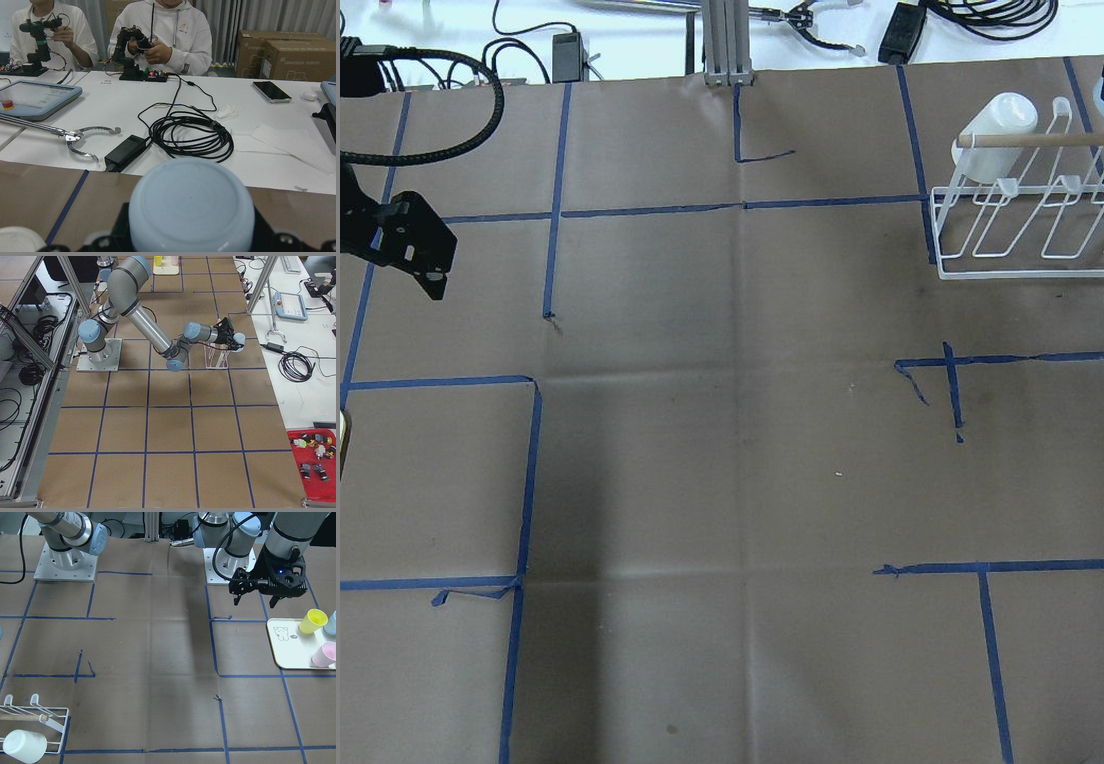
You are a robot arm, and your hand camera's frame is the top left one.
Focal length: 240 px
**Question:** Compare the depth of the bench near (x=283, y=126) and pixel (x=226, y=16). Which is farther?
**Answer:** My answer is pixel (x=226, y=16).

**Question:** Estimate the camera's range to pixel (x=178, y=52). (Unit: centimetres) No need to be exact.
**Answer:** About 122 centimeters from the camera.

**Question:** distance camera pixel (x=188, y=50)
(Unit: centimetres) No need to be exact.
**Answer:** Somewhere near 133 centimeters.

